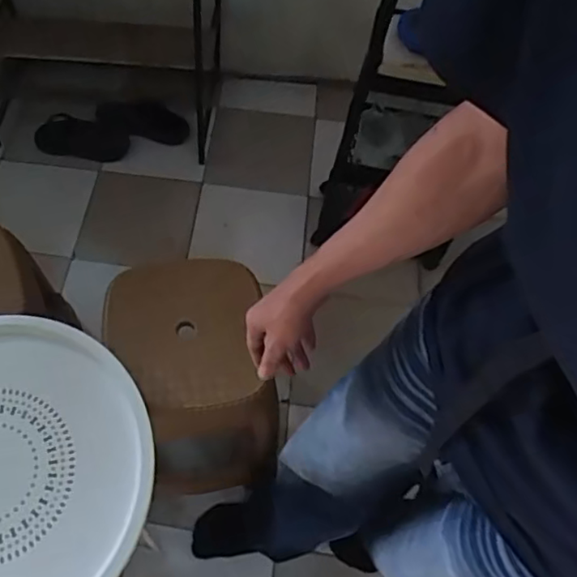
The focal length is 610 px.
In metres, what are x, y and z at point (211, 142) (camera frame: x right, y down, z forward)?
(-0.214, -0.401, 1.633)

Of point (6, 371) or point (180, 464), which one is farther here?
point (180, 464)

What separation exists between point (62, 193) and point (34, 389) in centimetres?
85.7

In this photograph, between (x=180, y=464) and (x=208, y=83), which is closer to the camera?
(x=180, y=464)

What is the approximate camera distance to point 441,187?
479 millimetres

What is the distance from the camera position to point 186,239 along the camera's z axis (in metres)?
1.55

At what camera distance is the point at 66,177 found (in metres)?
1.55

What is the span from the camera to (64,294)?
4.615 ft

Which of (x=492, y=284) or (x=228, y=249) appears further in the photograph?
(x=228, y=249)

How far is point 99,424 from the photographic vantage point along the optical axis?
2.780 feet

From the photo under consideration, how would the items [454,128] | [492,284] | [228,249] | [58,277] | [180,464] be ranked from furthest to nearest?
[228,249] → [58,277] → [180,464] → [492,284] → [454,128]

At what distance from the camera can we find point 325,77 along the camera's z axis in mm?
1814

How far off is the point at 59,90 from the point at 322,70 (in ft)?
2.51

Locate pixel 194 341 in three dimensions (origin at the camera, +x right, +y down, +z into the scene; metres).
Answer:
(-0.153, 0.084, 0.964)

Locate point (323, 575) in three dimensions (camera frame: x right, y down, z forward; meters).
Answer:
(0.060, 0.556, 1.233)

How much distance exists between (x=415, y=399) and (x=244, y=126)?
46.77 inches

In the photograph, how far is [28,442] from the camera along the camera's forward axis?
811mm

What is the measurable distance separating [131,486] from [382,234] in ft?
1.72

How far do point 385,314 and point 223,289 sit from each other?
1.516ft

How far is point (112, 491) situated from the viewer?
2.675 ft

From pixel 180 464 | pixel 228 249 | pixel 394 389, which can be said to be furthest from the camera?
pixel 228 249

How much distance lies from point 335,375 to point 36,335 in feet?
2.31

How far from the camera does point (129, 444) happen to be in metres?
0.85
